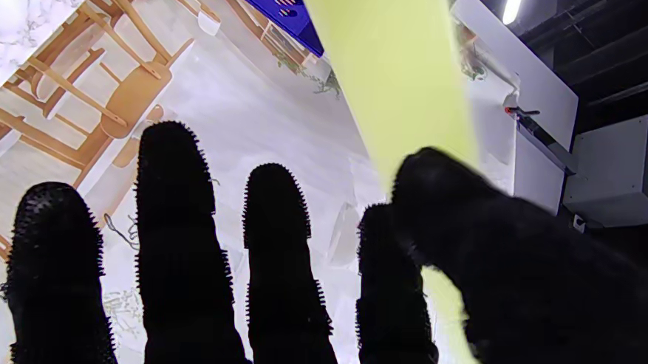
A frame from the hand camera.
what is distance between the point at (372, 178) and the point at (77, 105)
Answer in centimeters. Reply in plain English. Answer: Estimated: 57.9 centimeters.
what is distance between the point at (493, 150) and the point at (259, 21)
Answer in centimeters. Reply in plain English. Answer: Estimated: 75.5 centimeters.
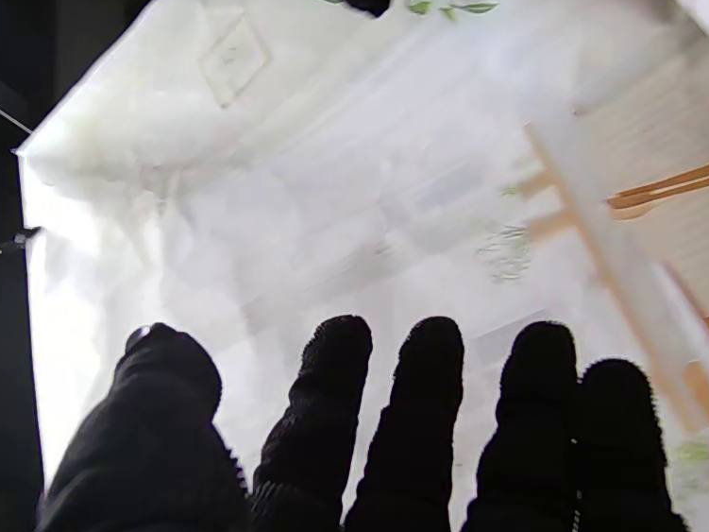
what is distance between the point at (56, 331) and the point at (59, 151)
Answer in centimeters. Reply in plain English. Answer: Estimated: 39.5 centimeters.
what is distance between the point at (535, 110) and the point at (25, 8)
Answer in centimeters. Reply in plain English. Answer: Estimated: 394.4 centimeters.
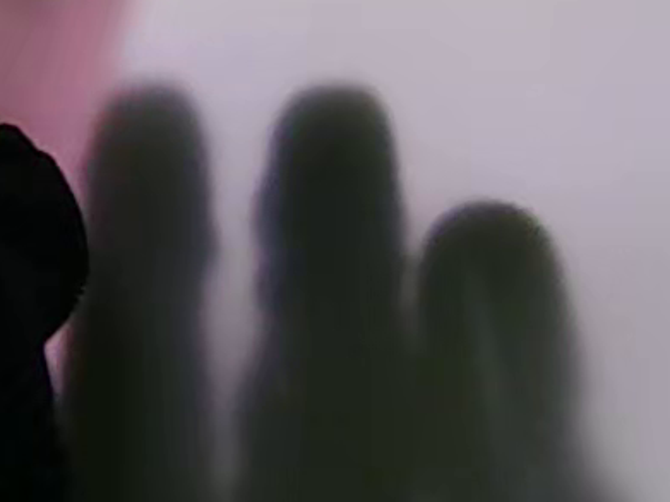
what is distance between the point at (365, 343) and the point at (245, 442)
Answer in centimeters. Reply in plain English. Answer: Estimated: 2.3 centimeters.
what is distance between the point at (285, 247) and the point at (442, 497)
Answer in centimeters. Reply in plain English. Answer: Estimated: 4.5 centimeters.
